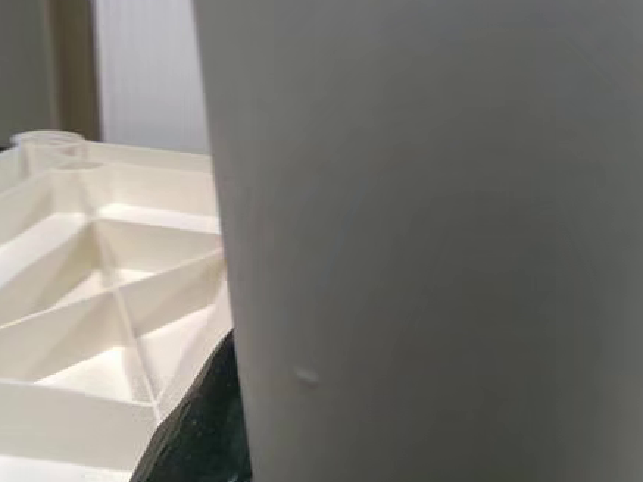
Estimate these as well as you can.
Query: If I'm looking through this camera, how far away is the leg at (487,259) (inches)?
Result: 1.8
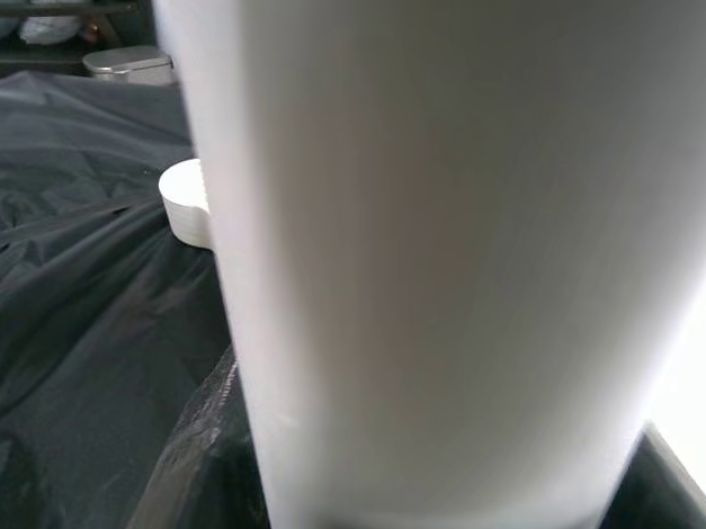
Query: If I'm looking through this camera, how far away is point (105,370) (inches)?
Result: 6.7
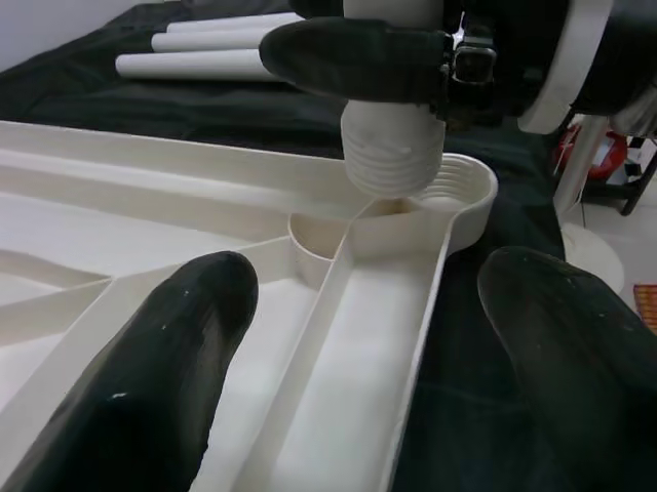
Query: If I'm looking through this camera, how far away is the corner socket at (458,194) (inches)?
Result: 9.5
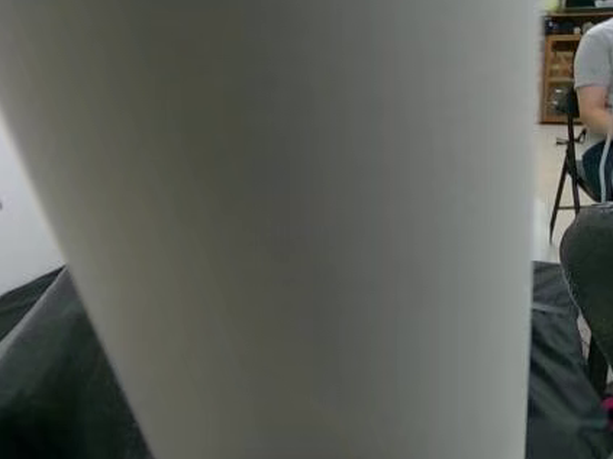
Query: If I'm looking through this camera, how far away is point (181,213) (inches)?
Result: 2.0
